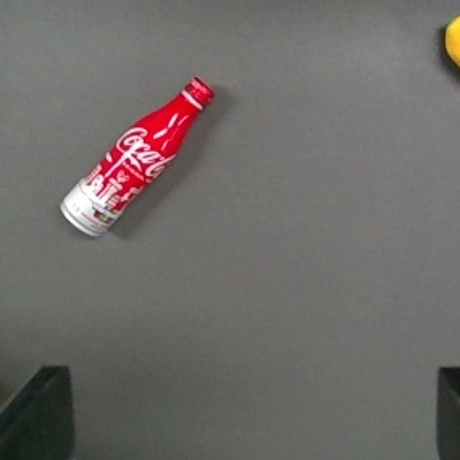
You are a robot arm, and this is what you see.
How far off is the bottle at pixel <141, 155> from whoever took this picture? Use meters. 0.610 m
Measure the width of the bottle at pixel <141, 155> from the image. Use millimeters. 52 mm
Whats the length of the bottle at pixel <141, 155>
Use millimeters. 194 mm
